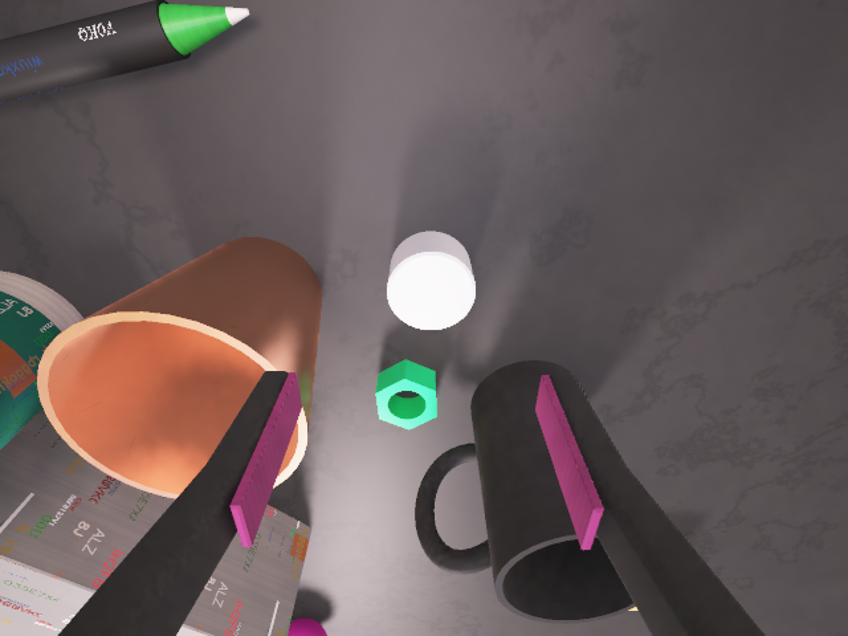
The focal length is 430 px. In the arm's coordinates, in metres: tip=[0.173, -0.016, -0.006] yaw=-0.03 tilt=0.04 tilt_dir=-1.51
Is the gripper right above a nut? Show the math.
Nut: pixel (402, 406)
Going straight down, the gripper lands at: (420, 265)
Offset right in the image ≈ -0.009 m
Offset up in the image ≈ -0.096 m
Image right, in the arm's axes = (cos(yaw), sin(yaw)) = (cos(-0.03), sin(-0.03)) = (1.000, -0.030)
Image up, in the arm's axes = (-sin(yaw), cos(yaw)) = (0.030, 1.000)
Move = offset right × image right + offset up × image up = -0.009 × (1.000, -0.030) + (-0.096) × (0.030, 1.000) = (-0.012, -0.096) m
New position = tip + move = (0.173, -0.016) + (-0.012, -0.096) = (0.161, -0.112) m
Distance to move = √((-0.012)² + (-0.096)²) = 0.097 m
Lined up (within 0.02 m)? 0.097 ≥ 0.02, so no
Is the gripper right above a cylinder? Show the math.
Cylinder: pixel (431, 281)
Going straight down, the gripper lands at: (420, 265)
Offset right in the image ≈ 0.005 m
Offset up in the image ≈ -0.007 m
Image right, in the arm's axes = (cos(yaw), sin(yaw)) = (cos(-0.03), sin(-0.03)) = (1.000, -0.030)
Image up, in the arm's axes = (-sin(yaw), cos(yaw)) = (0.030, 1.000)
Move = offset right × image right + offset up × image up = 0.005 × (1.000, -0.030) + (-0.007) × (0.030, 1.000) = (0.005, -0.007) m
New position = tip + move = (0.173, -0.016) + (0.005, -0.007) = (0.178, -0.023) m
Distance to move = √(0.005² + (-0.007)²) = 0.009 m
Lined up (within 0.02 m)? 0.009 < 0.02, so yes
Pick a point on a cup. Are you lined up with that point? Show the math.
Cup: pixel (179, 376)
Going straight down, the gripper lands at: (420, 265)
Offset right in the image ≈ -0.104 m
Offset up in the image ≈ -0.046 m
Image right, in the arm's axes = (cos(yaw), sin(yaw)) = (cos(-0.03), sin(-0.03)) = (1.000, -0.030)
Image up, in the arm's axes = (-sin(yaw), cos(yaw)) = (0.030, 1.000)
Move = offset right × image right + offset up × image up = -0.104 × (1.000, -0.030) + (-0.046) × (0.030, 1.000) = (-0.105, -0.043) m
New position = tip + move = (0.173, -0.016) + (-0.105, -0.043) = (0.068, -0.059) m
Distance to move = √((-0.105)² + (-0.043)²) = 0.113 m
Lined up (within 0.02 m)? 0.113 ≥ 0.02, so no
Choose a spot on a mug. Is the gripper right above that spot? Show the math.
Mug: pixel (521, 510)
Going straight down, the gripper lands at: (420, 265)
Offset right in the image ≈ 0.041 m
Offset up in the image ≈ -0.078 m
Image right, in the arm's axes = (cos(yaw), sin(yaw)) = (cos(-0.03), sin(-0.03)) = (1.000, -0.030)
Image up, in the arm's axes = (-sin(yaw), cos(yaw)) = (0.030, 1.000)
Move = offset right × image right + offset up × image up = 0.041 × (1.000, -0.030) + (-0.078) × (0.030, 1.000) = (0.039, -0.079) m
New position = tip + move = (0.173, -0.016) + (0.039, -0.079) = (0.212, -0.095) m
Distance to move = √(0.039² + (-0.079)²) = 0.088 m
Lined up (within 0.02 m)? 0.088 ≥ 0.02, so no
